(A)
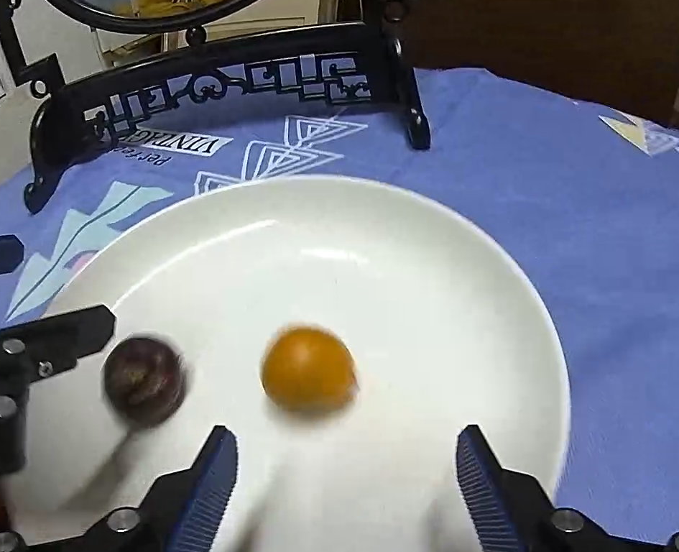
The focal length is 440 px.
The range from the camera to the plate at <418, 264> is 9.1 inches.
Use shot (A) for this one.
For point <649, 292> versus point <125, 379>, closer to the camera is point <125, 379>.
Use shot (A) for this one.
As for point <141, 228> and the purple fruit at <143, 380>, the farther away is point <141, 228>.
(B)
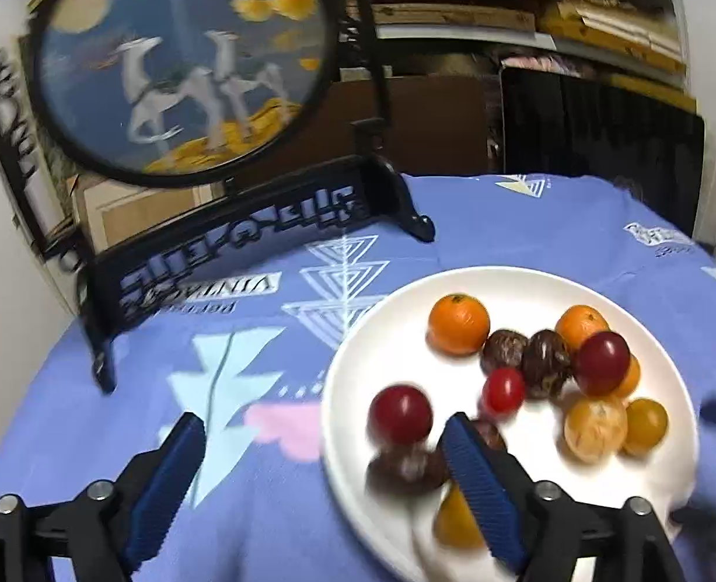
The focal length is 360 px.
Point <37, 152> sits 33.7 inches from the camera.
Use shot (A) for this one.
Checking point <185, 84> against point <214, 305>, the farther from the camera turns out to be point <185, 84>.
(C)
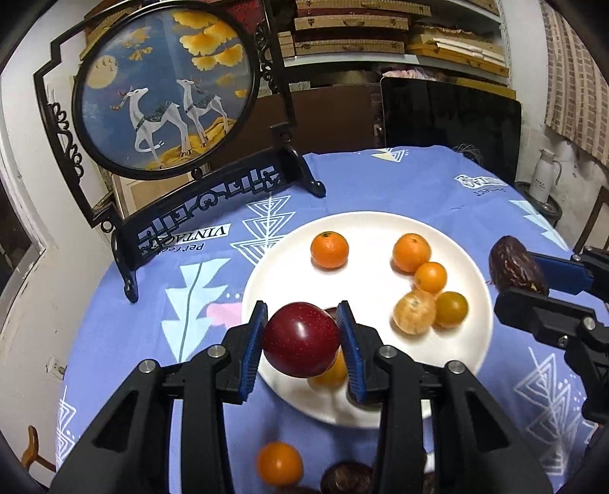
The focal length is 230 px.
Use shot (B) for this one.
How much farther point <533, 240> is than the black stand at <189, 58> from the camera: 5.4 inches.
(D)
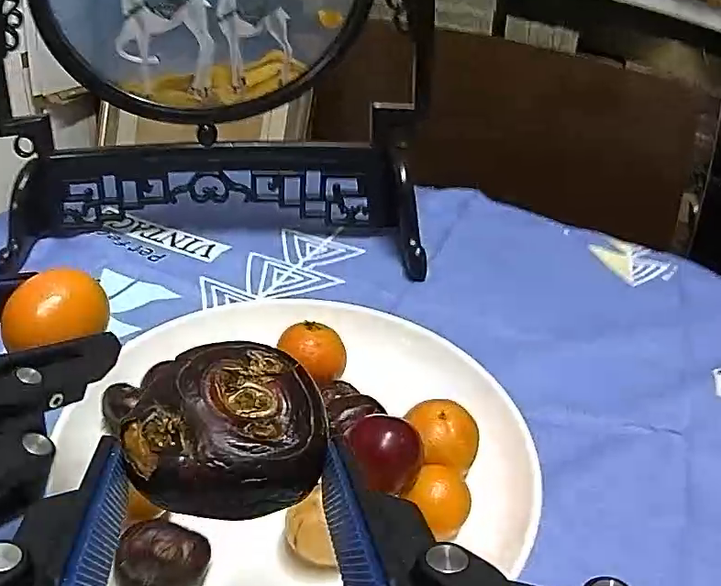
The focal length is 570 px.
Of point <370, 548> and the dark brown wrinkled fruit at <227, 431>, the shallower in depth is point <370, 548>.
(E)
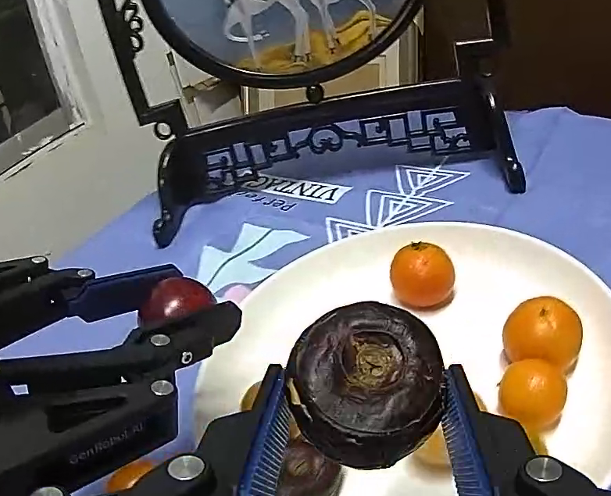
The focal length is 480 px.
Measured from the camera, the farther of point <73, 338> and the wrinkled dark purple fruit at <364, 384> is point <73, 338>.
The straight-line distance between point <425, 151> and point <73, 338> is 15.9 inches.
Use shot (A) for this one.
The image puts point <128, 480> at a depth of 6.5 inches.
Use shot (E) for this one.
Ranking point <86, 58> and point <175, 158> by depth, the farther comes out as point <86, 58>.
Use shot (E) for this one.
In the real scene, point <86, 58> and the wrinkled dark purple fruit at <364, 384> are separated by 56.3 inches, point to point.
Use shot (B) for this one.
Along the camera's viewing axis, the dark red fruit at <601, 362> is 6.6 inches out.
